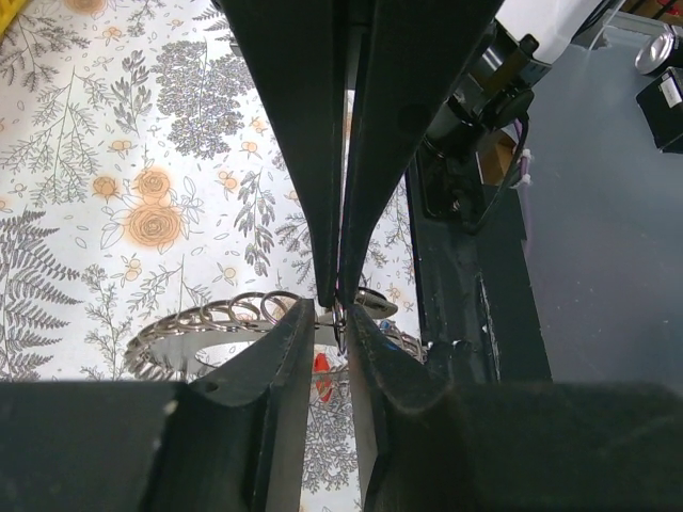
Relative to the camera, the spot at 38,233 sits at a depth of 33.1 cm.
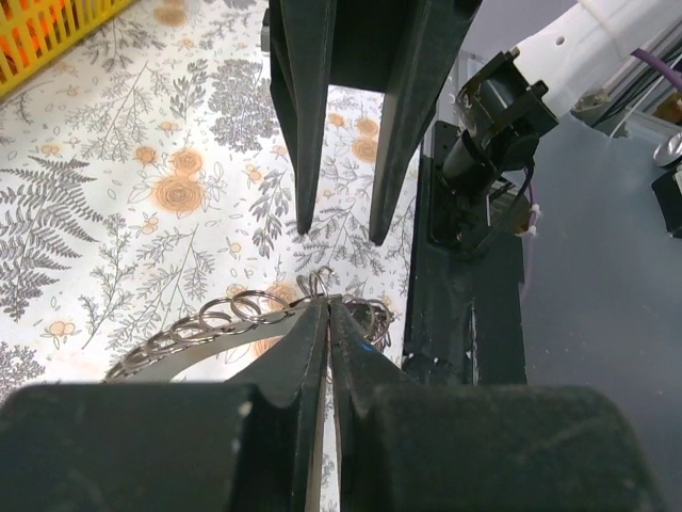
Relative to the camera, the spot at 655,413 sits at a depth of 41.3 cm.
